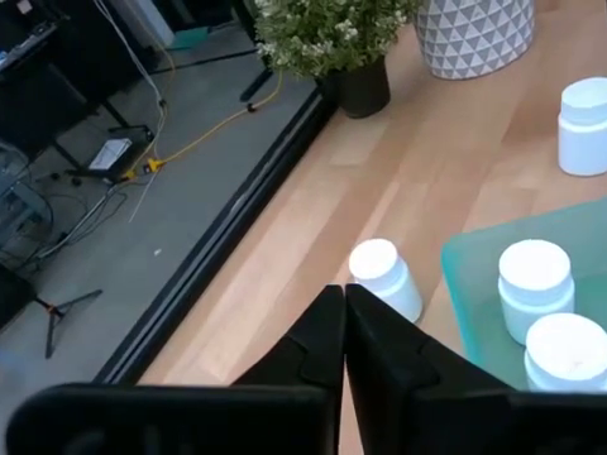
Determine the distance from the surface at [243, 370] to the surface at [124, 94]. Answer in centimeters.

444

i need the depth for the surface at [124, 94]
Answer in centimeters.

414

Does the surface at [582, 23] lie farther from the camera than the surface at [96, 156]? (yes/no)

No

